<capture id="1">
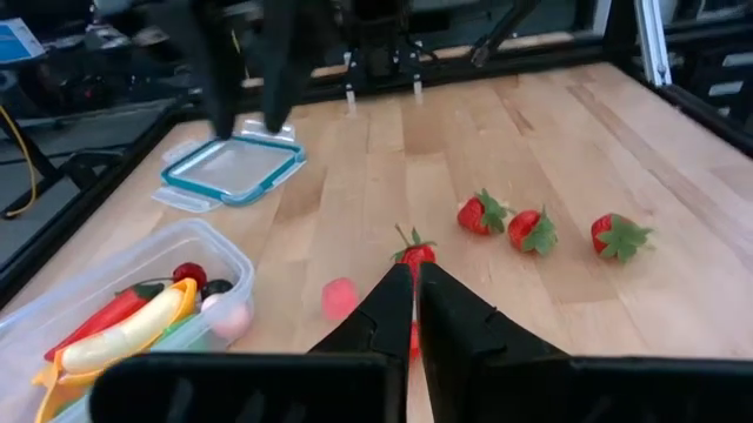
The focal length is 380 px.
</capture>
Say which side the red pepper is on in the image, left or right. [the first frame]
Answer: left
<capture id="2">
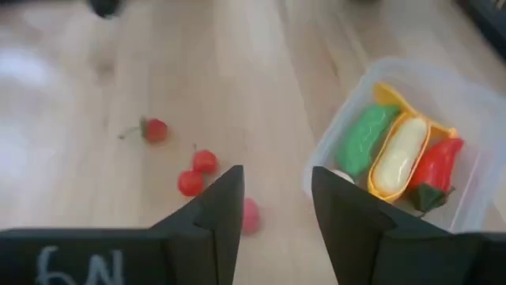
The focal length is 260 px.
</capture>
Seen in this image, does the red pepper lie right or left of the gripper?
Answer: right
